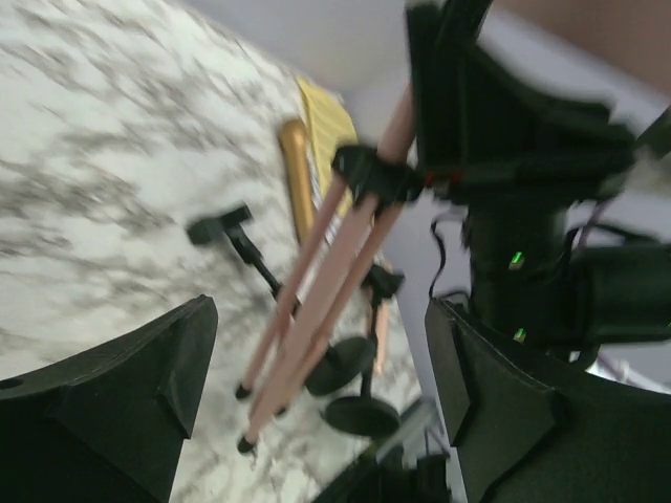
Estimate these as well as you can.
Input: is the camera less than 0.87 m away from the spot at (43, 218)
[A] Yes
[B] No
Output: [A] Yes
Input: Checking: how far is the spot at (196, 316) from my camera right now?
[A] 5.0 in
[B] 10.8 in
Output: [A] 5.0 in
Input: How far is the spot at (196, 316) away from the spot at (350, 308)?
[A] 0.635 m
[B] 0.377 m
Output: [A] 0.635 m
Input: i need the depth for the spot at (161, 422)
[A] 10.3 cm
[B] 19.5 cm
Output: [A] 10.3 cm
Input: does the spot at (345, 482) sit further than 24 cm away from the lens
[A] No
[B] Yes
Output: [B] Yes
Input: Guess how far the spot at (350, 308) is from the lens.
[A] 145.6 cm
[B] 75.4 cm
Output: [B] 75.4 cm
